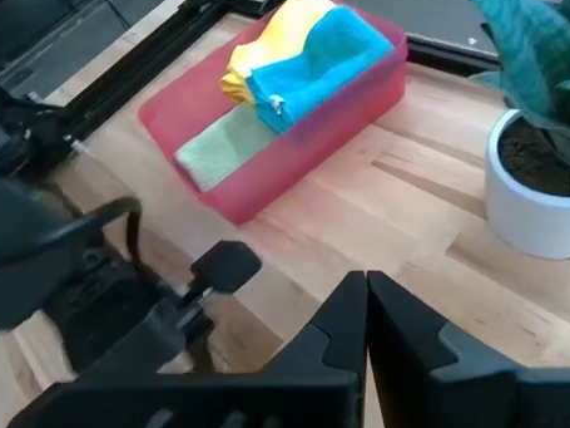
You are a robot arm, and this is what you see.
1. Estimate depth: the surface at (467, 87). Answer in a sentence.
In camera coordinates, the surface at (467, 87) has a depth of 40.6cm.
2. How far away from the viewer does the white pot at (568, 180) sit? Answer in a sentence.
The depth of the white pot at (568, 180) is 24.6cm.
3. Which is closer to where the photo was taken from, the surface at (112, 196) or the surface at (244, 181)? Answer in a sentence.
Comparing the surface at (112, 196) and the surface at (244, 181), the smaller distance from the camera belongs to the surface at (244, 181).
4. Calculate the distance from the white pot at (568, 180) to the surface at (212, 55). Answer in a sentence.
The 3D distance between the white pot at (568, 180) and the surface at (212, 55) comes to 40.9cm.
5. Of the surface at (58, 355) and the surface at (212, 55), is the latter farther from the camera?
Yes.
6. Distance of the surface at (301, 269) from the lens? Answer in a sentence.
The estimated depth of the surface at (301, 269) from the camera is 36.4cm.
7. Can you tell how far the surface at (201, 42) is from the camera? Answer in a sentence.
From the viewpoint of this photo, the surface at (201, 42) is 66.3cm away.
8. Straight-line distance, the surface at (112, 196) to the surface at (301, 269)? Answer in a sentence.
As the crow flies, the surface at (112, 196) to the surface at (301, 269) is 28.5cm.
